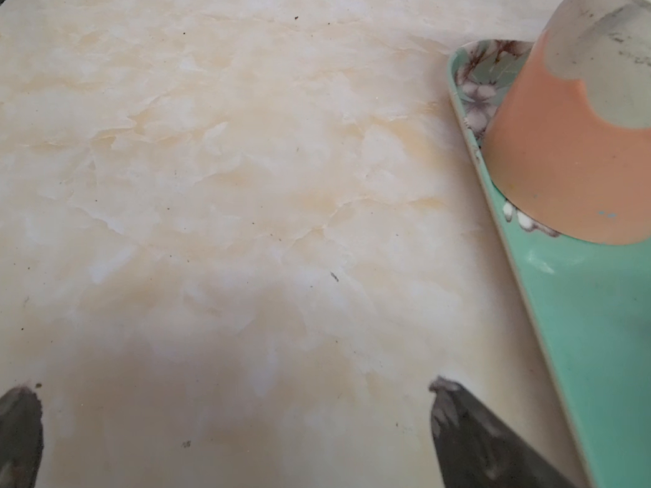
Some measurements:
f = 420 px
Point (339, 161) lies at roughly 23.9 centimeters from the camera.
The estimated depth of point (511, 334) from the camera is 20.5 centimeters.
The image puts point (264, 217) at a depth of 21.1 centimeters.
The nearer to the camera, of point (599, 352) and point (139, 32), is point (599, 352).
